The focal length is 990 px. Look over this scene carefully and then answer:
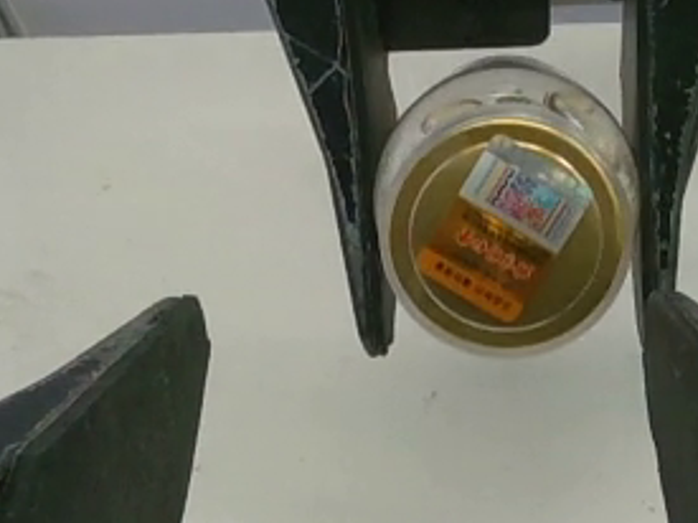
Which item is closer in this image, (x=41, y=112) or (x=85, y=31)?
(x=41, y=112)

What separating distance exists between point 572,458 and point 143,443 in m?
0.31

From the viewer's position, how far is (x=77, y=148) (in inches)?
26.31

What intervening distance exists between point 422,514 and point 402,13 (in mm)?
235

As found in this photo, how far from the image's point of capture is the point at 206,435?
0.46 m

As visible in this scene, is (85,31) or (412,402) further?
(85,31)

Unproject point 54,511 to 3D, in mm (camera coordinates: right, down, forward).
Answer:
(-26, 22, 93)

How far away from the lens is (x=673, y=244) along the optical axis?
0.18 metres

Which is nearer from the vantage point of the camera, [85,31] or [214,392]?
[214,392]

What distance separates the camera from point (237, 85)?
68.3 centimetres

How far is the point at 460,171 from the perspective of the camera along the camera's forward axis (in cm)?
15.2

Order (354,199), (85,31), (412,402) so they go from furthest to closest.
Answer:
(85,31) > (412,402) > (354,199)

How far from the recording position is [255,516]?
1.371ft

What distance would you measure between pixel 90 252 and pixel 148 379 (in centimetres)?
47.4

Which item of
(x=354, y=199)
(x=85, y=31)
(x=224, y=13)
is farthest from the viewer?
(x=85, y=31)

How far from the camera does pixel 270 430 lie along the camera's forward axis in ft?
1.48

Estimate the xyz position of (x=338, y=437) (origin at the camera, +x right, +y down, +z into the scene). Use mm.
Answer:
(-4, 75, 436)

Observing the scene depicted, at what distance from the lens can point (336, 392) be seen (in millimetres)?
457

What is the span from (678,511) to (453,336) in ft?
0.16

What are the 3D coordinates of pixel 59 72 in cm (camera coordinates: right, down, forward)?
(-21.7, -14.4, 75.9)

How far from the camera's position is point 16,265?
58.7 centimetres

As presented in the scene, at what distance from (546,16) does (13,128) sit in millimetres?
563

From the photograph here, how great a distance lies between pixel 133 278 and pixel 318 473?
0.18 meters
